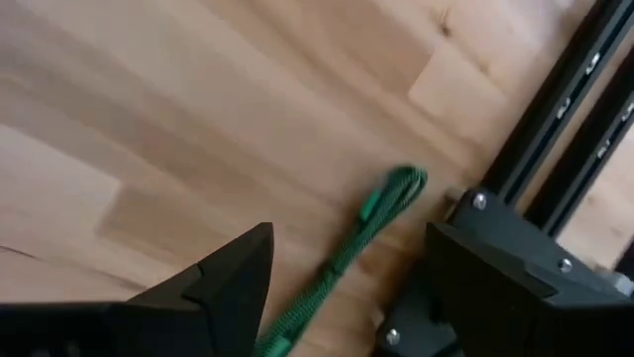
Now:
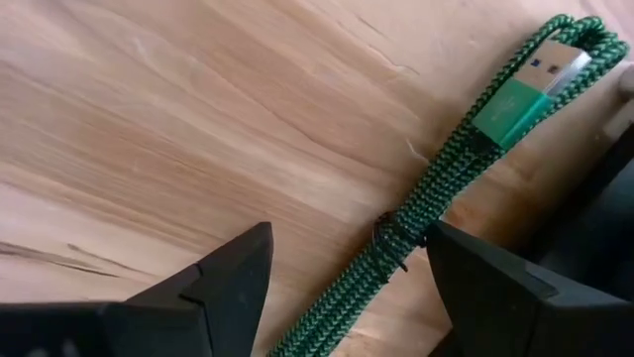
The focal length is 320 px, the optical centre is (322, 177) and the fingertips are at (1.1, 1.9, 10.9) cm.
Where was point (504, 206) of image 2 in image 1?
[396, 259]
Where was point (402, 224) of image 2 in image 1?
[334, 266]
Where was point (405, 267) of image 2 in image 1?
[333, 296]
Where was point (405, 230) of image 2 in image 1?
[336, 270]
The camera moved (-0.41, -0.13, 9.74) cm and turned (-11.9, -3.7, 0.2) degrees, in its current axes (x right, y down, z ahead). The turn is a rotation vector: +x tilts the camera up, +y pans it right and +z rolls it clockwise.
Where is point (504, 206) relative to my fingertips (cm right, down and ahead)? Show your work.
In image 1: (396, 259)
Lens distortion: small
With the camera's turn undone = (396, 259) rotated by (11.9, 3.7, -0.2) degrees = (416, 191)
Shift in x = 416 − 504 = -88 px
Pixels from centre = 416 − 322 = 94 px
Depth = (focal length × move right − pixels from centre × move ahead) / shift = (320 × (-0.41) − 94 × 9.74) / (-88) = (-131.2 − 915.56) / (-88) = -1046.76 / (-88) = 11.9 cm
Right of the camera = (x − centre x) × depth / focal length = (504 − 322) × 11.9 / 320 = 6.8 cm
Down from the camera = (y − centre y) × depth / focal length = (206 − 177) × 11.9 / 320 = 1.1 cm
Offset = (right, down, depth) − fingertips = (6.8, 1.1, 11.9) − (1.1, 1.9, 10.9) = (5.7, -0.8, 1.0) cm
Would the fingertips close on that exact spot? no
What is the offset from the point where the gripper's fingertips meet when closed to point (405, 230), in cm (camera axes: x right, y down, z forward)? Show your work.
In image 1: (336, 270)
Lens distortion: small
With the camera's turn undone = (336, 270) rotated by (11.9, 3.7, -0.2) degrees = (356, 201)
Shift in x = 356 − 405 = -49 px
Pixels from centre = 356 − 322 = 34 px
Depth = (focal length × move right − pixels from centre × move ahead) / shift = (320 × (-0.41) − 34 × 9.74) / (-49) = (-131.2 − 331.16) / (-49) = -462.36 / (-49) = 9.4 cm
Right of the camera = (x − centre x) × depth / focal length = (405 − 322) × 9.4 / 320 = 2.4 cm
Down from the camera = (y − centre y) × depth / focal length = (230 − 177) × 9.4 / 320 = 1.6 cm
Offset = (right, down, depth) − fingertips = (2.4, 1.6, 9.4) − (1.1, 1.9, 10.9) = (1.3, -0.3, -1.5) cm
Would the fingertips close on that exact spot? yes
